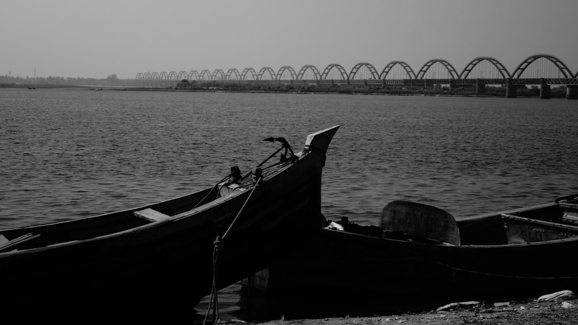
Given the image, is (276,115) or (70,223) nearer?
(70,223)

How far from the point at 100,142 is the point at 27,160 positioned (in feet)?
28.8

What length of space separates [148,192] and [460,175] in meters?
13.5

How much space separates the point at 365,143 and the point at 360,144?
3.15 ft

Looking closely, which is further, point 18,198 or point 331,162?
point 331,162

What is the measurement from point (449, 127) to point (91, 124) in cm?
3419

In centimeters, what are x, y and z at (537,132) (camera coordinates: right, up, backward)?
(2340, 285, -5472)

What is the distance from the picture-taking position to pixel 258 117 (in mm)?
69938

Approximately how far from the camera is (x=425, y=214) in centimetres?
1076

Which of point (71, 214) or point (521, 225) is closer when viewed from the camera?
point (521, 225)

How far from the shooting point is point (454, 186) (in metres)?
22.2

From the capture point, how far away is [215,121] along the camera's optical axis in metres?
60.6

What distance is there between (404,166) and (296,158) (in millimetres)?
19113

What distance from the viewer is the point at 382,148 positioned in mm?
35281

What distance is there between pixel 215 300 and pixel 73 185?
45.8 feet

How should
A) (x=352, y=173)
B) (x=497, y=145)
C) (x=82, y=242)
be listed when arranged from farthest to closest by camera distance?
(x=497, y=145)
(x=352, y=173)
(x=82, y=242)

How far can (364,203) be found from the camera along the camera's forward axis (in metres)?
17.8

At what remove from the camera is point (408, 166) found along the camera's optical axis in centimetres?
2747

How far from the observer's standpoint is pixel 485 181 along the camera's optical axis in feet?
77.3

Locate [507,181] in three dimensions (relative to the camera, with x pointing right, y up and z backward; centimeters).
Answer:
(896, -79, -2383)

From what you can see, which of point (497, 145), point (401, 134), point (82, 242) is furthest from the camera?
point (401, 134)

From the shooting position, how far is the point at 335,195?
18.9 metres

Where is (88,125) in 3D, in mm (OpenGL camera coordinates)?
(-17428, 3244, -50625)
